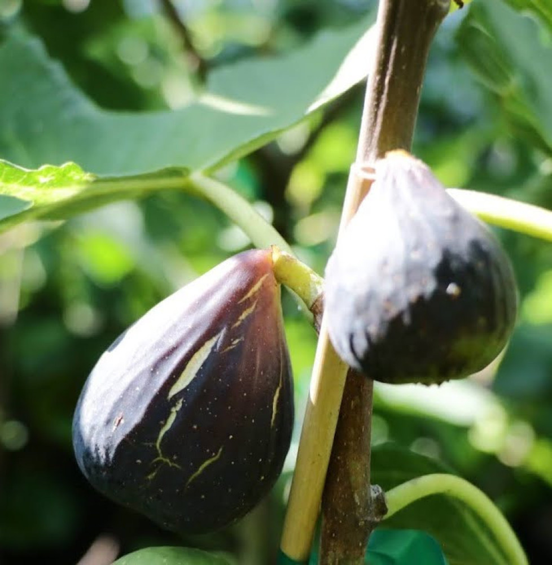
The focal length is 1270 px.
What gripper opening do I need for the fig at (x=192, y=401)? I need it in centimetres. Roughly is fine. Reply in plain English.
4 centimeters wide.
